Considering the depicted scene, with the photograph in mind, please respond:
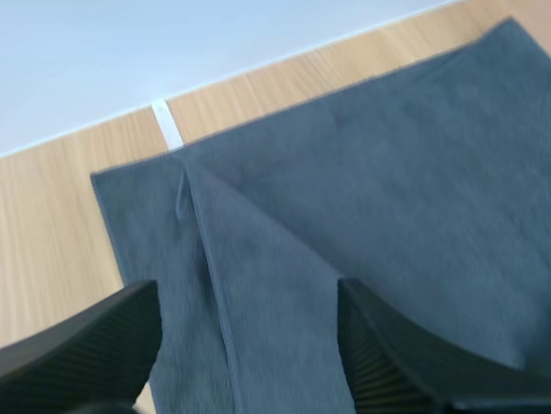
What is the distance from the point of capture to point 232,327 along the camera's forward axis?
9.38 inches

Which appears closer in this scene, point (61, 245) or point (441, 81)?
point (61, 245)

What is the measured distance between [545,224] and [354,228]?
13.9 centimetres

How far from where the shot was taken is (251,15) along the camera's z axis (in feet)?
0.839

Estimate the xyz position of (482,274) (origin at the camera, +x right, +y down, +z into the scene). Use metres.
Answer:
(0.141, 0.046, 0.247)

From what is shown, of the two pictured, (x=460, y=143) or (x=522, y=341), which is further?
(x=460, y=143)

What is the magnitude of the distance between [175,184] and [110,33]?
0.103 metres

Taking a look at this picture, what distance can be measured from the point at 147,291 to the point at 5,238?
21.1cm

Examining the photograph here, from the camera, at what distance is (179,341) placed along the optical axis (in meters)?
0.236

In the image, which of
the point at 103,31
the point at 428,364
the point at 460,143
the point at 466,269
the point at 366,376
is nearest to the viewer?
the point at 428,364

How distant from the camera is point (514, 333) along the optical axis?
0.234 m

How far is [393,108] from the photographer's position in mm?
289

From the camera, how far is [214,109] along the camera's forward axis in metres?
0.293

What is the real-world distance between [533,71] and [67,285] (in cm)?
39.7

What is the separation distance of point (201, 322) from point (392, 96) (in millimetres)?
222

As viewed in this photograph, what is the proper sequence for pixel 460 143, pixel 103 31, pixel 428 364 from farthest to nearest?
1. pixel 460 143
2. pixel 103 31
3. pixel 428 364

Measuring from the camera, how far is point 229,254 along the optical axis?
0.252 m

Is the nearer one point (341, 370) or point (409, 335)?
point (409, 335)

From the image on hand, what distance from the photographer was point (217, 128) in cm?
28.8

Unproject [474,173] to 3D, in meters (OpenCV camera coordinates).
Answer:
(0.149, -0.025, 0.270)

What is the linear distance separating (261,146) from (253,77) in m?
0.065

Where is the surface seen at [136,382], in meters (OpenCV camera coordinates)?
(-0.038, 0.048, 0.103)

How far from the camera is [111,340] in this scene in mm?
89
